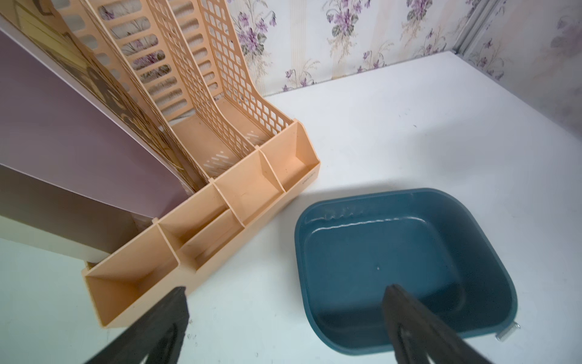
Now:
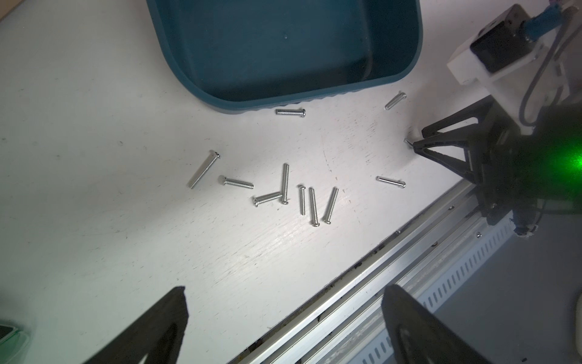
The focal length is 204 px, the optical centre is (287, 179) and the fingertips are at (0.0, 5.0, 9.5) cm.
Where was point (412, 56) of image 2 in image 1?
[509, 299]
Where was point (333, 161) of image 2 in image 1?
out of view
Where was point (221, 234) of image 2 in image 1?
out of view
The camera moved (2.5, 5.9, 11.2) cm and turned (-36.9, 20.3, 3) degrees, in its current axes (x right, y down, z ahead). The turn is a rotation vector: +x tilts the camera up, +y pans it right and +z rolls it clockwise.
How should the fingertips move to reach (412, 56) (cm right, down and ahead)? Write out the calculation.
In image 1: (509, 299)
Lens distortion: small, but non-square pixels can throw off triangulation
Depth by eye ≈ 21.1 cm
Right of the camera ≈ 12.9 cm
Down from the camera ≈ -11.9 cm
Offset = (right, down, depth) - fingertips = (12.9, -11.9, 21.1) - (0.0, 5.0, 9.5) = (12.9, -16.9, 11.6) cm
Between the fingers? no
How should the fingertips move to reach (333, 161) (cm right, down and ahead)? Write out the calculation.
In image 1: out of view, so can't triangulate
Depth by eye ≈ 25.7 cm
Right of the camera = (x - centre x) × depth / focal length = (333 - 287) × 25.7 / 204 = 5.8 cm
Down from the camera = (y - centre y) × depth / focal length = (161 - 179) × 25.7 / 204 = -2.3 cm
Offset = (right, down, depth) - fingertips = (5.8, -2.3, 25.7) - (0.0, 5.0, 9.5) = (5.8, -7.3, 16.2) cm
Between the fingers? no
